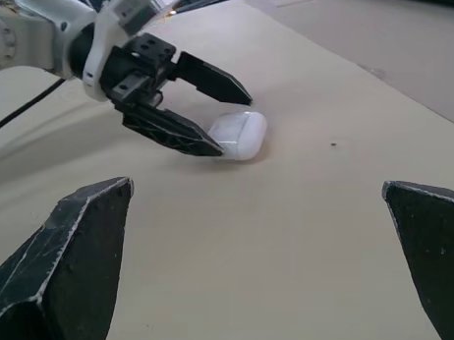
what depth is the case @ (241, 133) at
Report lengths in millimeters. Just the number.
286
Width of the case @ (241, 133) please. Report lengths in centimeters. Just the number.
4.0
